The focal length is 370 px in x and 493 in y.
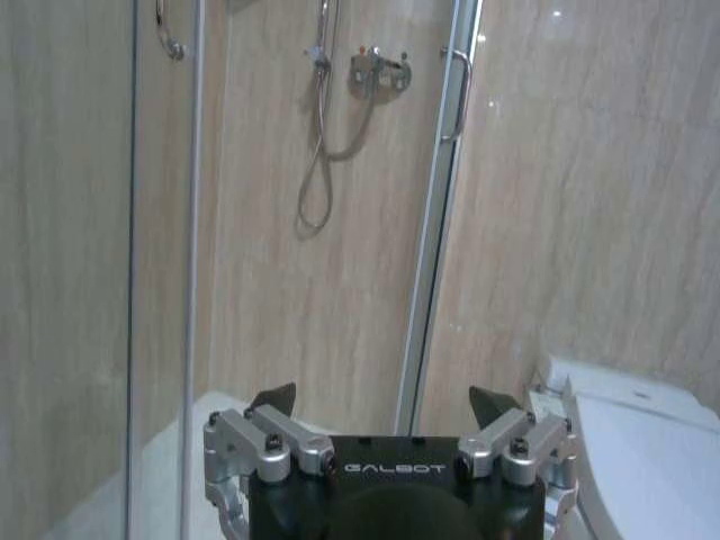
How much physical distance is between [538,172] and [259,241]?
102.5 cm

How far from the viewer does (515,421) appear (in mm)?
158

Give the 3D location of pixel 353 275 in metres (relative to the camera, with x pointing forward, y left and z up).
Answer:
(1.377, 0.050, -0.009)

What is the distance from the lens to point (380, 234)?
1.34 meters

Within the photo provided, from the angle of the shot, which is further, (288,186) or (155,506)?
(288,186)

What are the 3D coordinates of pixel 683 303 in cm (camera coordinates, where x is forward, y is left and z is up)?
(120.6, -103.9, -7.9)

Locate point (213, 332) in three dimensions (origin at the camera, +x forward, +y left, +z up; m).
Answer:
(1.499, 0.631, -0.187)

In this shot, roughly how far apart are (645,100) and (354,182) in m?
0.95

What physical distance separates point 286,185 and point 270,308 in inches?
14.50

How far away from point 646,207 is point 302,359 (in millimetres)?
1263

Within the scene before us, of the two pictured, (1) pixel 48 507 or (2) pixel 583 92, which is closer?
(1) pixel 48 507

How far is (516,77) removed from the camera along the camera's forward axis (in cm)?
121.5

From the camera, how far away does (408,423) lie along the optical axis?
1006 mm

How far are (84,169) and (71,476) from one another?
0.60 metres

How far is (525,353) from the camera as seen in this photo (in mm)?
1304

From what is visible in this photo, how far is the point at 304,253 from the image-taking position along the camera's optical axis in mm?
1400

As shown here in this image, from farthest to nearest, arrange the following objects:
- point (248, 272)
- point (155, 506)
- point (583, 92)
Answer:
1. point (248, 272)
2. point (583, 92)
3. point (155, 506)

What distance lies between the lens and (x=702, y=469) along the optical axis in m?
0.87

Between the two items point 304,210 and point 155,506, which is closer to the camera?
point 155,506

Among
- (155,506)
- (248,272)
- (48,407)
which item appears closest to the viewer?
(48,407)

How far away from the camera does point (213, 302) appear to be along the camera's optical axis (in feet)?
4.87

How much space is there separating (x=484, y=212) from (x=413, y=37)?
1.669ft

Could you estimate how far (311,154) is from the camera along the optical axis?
1.35 m
